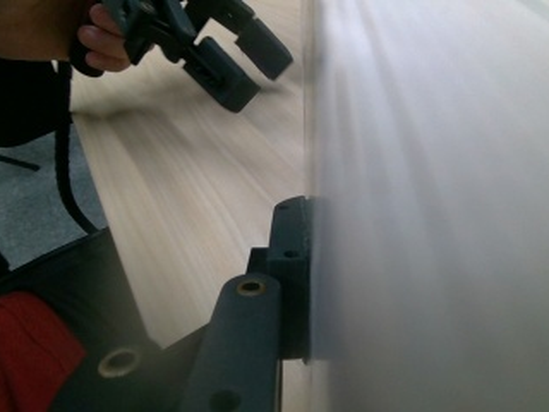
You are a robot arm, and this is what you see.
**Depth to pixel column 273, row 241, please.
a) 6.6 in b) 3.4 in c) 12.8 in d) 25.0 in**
b

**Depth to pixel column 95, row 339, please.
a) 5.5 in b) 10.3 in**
b

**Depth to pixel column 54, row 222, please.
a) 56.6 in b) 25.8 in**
a

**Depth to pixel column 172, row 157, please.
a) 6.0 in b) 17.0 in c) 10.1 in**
c

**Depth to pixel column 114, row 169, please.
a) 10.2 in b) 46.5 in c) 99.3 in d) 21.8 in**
a

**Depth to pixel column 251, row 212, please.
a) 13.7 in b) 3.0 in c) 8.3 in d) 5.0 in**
c

